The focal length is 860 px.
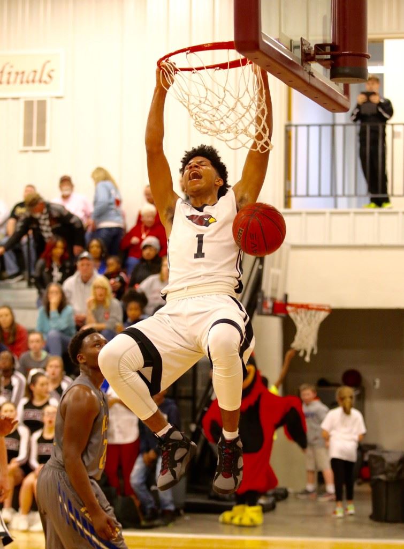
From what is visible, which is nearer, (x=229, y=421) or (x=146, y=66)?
(x=229, y=421)

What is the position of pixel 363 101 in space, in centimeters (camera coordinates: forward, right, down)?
(1297, 243, -261)

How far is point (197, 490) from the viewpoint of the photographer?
442 inches

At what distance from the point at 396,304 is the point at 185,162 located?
8.41 metres

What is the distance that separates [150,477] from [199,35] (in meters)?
7.70

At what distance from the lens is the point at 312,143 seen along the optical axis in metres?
15.2

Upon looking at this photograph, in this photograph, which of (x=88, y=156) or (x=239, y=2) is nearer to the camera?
(x=239, y=2)

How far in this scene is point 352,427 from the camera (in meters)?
10.7

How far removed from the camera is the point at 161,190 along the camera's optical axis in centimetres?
489

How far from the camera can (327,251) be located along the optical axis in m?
13.0

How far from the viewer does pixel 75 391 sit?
18.1 ft

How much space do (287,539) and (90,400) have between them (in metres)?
4.46

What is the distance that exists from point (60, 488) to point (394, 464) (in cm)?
591

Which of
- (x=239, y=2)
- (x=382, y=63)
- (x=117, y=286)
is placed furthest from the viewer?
(x=382, y=63)

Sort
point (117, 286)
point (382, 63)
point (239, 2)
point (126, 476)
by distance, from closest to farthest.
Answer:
point (239, 2) → point (126, 476) → point (117, 286) → point (382, 63)

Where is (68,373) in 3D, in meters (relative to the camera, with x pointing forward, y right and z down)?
(10.54, -1.63, 1.21)

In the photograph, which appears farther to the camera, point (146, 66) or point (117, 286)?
point (146, 66)

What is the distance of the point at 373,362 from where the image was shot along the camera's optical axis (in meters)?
15.8

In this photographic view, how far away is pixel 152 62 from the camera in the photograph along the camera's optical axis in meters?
14.7

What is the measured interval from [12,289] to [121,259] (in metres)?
1.87

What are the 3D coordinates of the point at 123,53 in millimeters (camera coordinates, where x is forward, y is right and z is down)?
(15242, -1383, -3908)

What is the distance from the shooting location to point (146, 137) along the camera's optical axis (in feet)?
16.0

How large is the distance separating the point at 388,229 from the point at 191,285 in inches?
344
